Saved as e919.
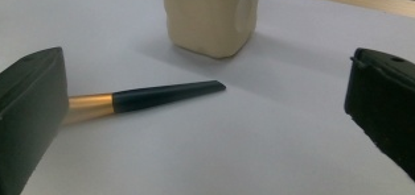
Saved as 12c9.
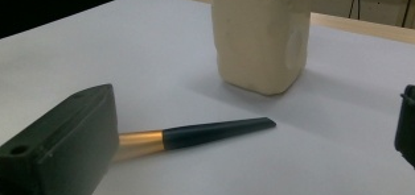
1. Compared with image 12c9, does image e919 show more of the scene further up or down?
down
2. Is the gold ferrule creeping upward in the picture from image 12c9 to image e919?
yes
